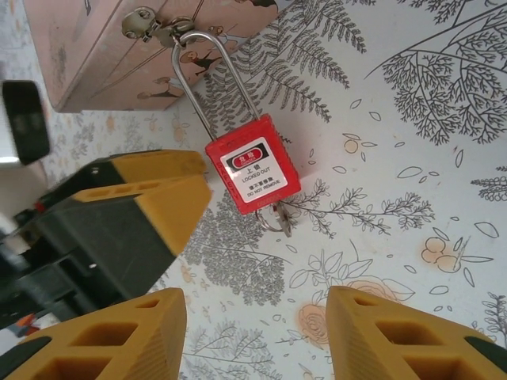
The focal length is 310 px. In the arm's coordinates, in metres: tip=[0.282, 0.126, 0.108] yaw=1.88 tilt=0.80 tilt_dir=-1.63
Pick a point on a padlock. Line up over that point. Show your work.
Padlock: pixel (252, 162)
Where the gripper would land: (382, 229)
Offset right in the image ≈ -0.056 m
Offset up in the image ≈ 0.034 m
Image right, in the arm's axes = (cos(yaw), sin(yaw)) = (cos(1.88), sin(1.88)) = (-0.304, 0.953)
Image up, in the arm's axes = (-sin(yaw), cos(yaw)) = (-0.953, -0.304)
Move = offset right * image right + offset up * image up = -0.056 * (-0.304, 0.953) + 0.034 * (-0.953, -0.304) = (-0.015, -0.064) m
New position = tip + move = (0.282, 0.126) + (-0.015, -0.064) = (0.267, 0.062) m
Length of the move = sqrt((-0.015)^2 + (-0.064)^2) = 0.066 m
Lined up to begin with (within 0.02 m)? 0.066 >= 0.02, so no
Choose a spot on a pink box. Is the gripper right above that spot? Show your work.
Pink box: pixel (96, 69)
Where the gripper would land: (382, 229)
Offset right in the image ≈ -0.134 m
Offset up in the image ≈ 0.085 m
Image right, in the arm's axes = (cos(yaw), sin(yaw)) = (cos(1.88), sin(1.88)) = (-0.304, 0.953)
Image up, in the arm's axes = (-sin(yaw), cos(yaw)) = (-0.953, -0.304)
Move = offset right * image right + offset up * image up = -0.134 * (-0.304, 0.953) + 0.085 * (-0.953, -0.304) = (-0.040, -0.154) m
New position = tip + move = (0.282, 0.126) + (-0.040, -0.154) = (0.242, -0.028) m
Length of the move = sqrt((-0.040)^2 + (-0.154)^2) = 0.159 m
Lined up (within 0.02 m)? 0.159 >= 0.02, so no
